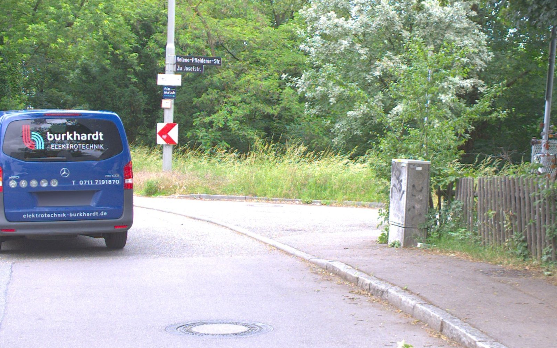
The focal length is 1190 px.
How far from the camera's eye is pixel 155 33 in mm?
38529

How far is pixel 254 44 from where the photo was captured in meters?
45.2

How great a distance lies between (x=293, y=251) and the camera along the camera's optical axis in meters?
15.4

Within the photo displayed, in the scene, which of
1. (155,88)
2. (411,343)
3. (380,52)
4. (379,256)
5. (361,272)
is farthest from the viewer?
(155,88)

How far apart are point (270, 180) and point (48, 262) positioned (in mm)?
12803

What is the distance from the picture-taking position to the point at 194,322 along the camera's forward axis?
966 centimetres

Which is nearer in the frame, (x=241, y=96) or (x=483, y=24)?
(x=483, y=24)

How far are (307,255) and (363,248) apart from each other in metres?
0.73

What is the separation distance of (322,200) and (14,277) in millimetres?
13603

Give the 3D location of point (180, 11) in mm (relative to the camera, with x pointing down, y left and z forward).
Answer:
(-5327, 3241, 39188)

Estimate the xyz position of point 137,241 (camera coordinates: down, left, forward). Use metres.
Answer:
(0.83, 1.74, 14.71)

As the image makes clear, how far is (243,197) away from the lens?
25.9 meters

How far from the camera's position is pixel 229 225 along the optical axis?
19.2m

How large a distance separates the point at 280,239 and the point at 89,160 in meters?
3.34

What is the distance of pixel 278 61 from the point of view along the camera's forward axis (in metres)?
38.4

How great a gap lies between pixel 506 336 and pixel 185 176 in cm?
1893

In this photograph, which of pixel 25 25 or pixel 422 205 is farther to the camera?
pixel 25 25

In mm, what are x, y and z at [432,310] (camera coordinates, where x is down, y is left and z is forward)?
(1079, -1226, 9512)

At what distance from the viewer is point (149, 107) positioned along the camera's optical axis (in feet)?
121

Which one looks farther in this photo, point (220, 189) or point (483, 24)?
point (483, 24)

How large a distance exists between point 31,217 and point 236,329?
5.59 metres

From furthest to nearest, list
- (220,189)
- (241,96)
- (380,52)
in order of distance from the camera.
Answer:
(241,96), (380,52), (220,189)

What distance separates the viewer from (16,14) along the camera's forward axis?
1443 inches
